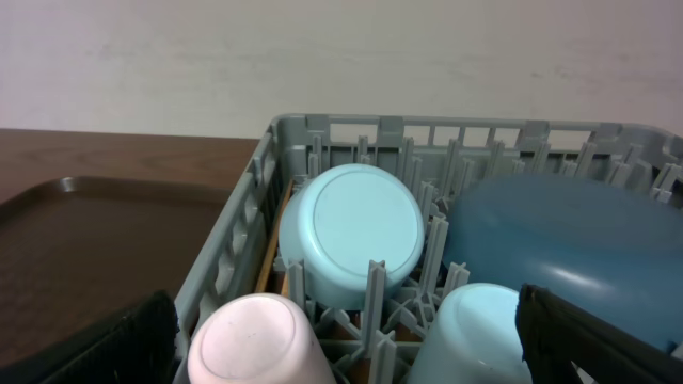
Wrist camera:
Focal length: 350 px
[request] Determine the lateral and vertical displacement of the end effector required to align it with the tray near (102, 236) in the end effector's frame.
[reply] Go 26.0 cm to the left and 13.1 cm down.
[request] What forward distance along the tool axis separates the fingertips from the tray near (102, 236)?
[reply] 24.8 cm forward.
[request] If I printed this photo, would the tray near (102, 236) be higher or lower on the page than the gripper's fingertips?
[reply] The tray near (102, 236) is higher in the photo.
